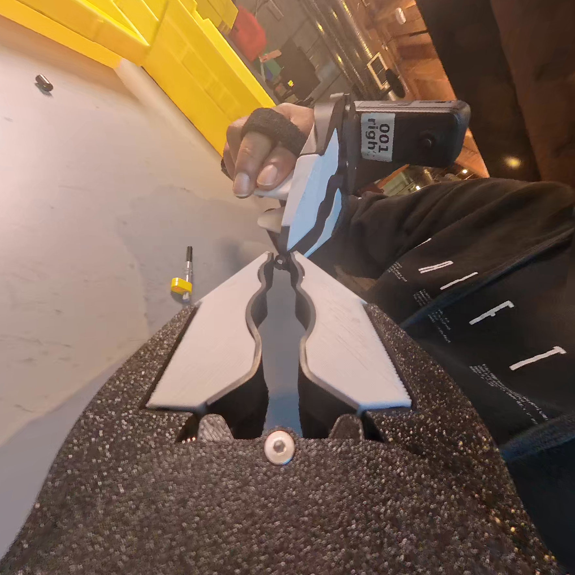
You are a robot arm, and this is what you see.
1. Is it the case that pixel column 172, row 37 is closer to the camera than pixel column 6, row 172?
No
2. Is it the case that the pale table at pixel column 59, row 206 is closer to the camera than pixel column 305, row 20?
Yes
3. Is it the case that pixel column 554, row 18 is closer to the camera than pixel column 77, row 411?
No
4. Is it the case that pixel column 283, row 97 is closer to the camera than pixel column 114, row 267?
No
5. Determine the distance from the pale table at pixel column 59, row 206 to pixel column 554, row 18. Give it in m.
Roughly 4.803m
6. how far apart pixel column 6, row 172 and pixel column 283, row 97
Give it in m.
Roughly 5.036m
7. What distance is there between pixel column 114, row 267 and pixel column 77, row 411 in m?
Roughly 0.087m
8. Pixel column 305, row 20 is how far from pixel column 172, row 37 in m?
Roughly 5.981m
